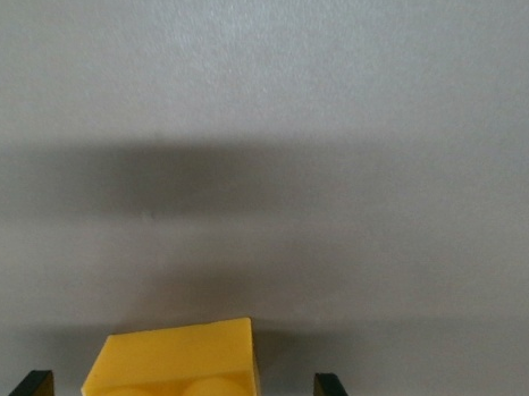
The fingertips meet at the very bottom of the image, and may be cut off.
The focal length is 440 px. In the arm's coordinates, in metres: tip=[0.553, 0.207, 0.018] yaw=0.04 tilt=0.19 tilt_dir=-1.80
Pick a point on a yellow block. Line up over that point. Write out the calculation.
Yellow block: pixel (166, 389)
Where the gripper would land: (185, 382)
Gap right in the image ≈ -0.007 m
Gap up in the image ≈ 0.002 m
Image right, in the arm's axes = (cos(yaw), sin(yaw)) = (cos(0.04), sin(0.04)) = (0.999, 0.040)
Image up, in the arm's axes = (-sin(yaw), cos(yaw)) = (-0.040, 0.999)
Move = gap right × image right + gap up × image up = -0.007 × (0.999, 0.040) + 0.002 × (-0.040, 0.999) = (-0.007, 0.002) m
New position = tip + move = (0.553, 0.207) + (-0.007, 0.002) = (0.546, 0.209) m
Distance to move = √((-0.007)² + 0.002²) = 0.007 m
Lined up before the move (within 0.02 m)? 0.007 < 0.02, so yes
